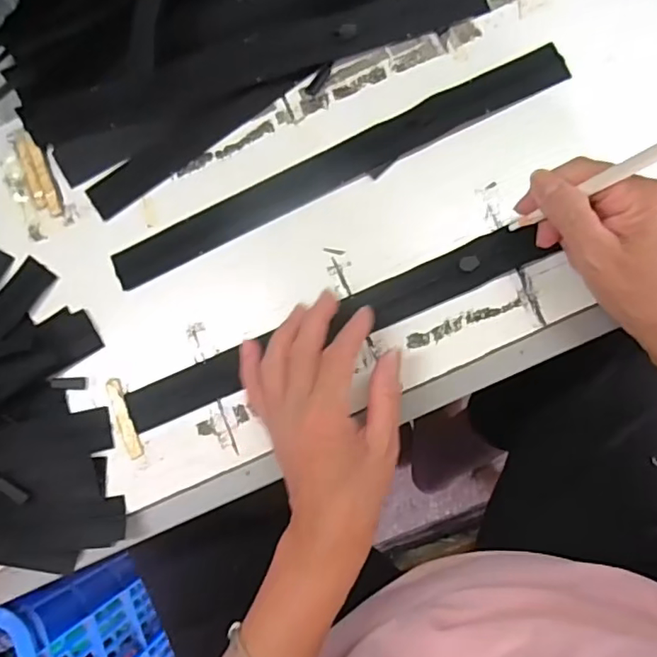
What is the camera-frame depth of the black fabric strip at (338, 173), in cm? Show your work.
Edges: (119, 276), (560, 57)
Real size across the view ≈ 36.0 cm
Size in the image = √((560 - 119)² + (276 - 57)²) = 492 px
Focal length ≈ 570 px
Depth = focal length · real size / size in the image = 570 · 36.0 / 492 = 41.7 cm
